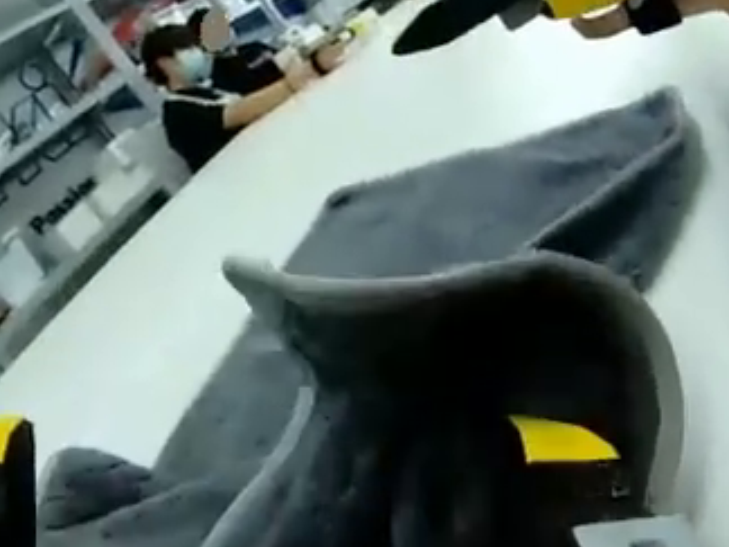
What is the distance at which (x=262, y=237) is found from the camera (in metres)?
0.52

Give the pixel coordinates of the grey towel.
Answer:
[433,422]

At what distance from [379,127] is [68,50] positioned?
2902mm

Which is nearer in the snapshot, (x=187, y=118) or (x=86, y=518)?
(x=86, y=518)

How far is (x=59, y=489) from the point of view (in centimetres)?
19.2

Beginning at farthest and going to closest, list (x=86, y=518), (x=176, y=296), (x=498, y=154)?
(x=176, y=296) > (x=498, y=154) > (x=86, y=518)

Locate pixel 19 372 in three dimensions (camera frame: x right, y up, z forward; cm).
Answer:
(-60.2, -20.1, 68.1)

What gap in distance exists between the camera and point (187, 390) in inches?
13.54

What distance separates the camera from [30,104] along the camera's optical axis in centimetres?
220.2

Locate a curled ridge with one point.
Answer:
(478,284)

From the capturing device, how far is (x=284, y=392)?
0.27m

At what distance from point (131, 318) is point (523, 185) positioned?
48.6 centimetres

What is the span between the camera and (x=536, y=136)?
0.34 metres

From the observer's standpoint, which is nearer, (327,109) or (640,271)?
(640,271)

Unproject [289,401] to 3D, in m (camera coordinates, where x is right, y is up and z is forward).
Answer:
(-0.040, -0.072, 0.259)

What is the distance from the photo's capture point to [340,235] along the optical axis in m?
0.39

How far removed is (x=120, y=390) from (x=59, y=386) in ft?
0.61

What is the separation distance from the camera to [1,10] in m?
2.02

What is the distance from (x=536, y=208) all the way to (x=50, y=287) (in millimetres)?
2040
